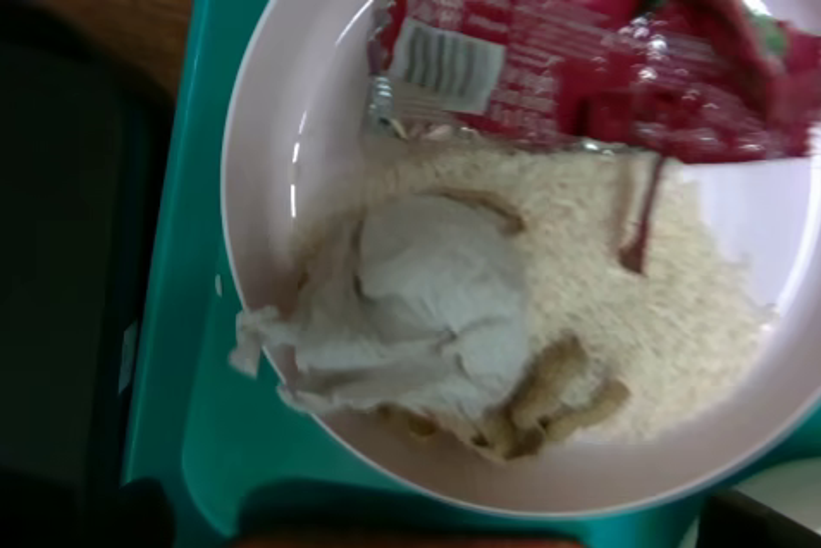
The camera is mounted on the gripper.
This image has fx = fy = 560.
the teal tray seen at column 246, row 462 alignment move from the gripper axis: left 67 millimetres / down 63 millimetres
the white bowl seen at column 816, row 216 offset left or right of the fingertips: right 111 millimetres
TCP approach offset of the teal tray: 83 millimetres
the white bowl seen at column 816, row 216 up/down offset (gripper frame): up 26 millimetres
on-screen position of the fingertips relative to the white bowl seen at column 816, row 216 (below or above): below
